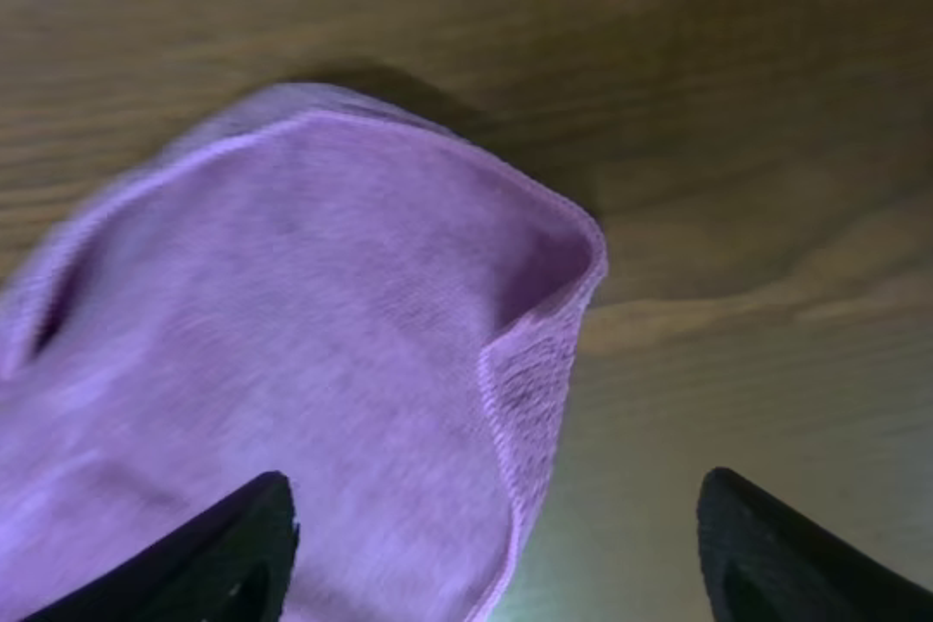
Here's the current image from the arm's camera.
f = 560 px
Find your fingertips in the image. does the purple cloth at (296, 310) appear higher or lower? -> higher
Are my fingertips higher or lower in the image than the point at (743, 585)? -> higher
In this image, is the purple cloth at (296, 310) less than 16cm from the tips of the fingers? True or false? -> true
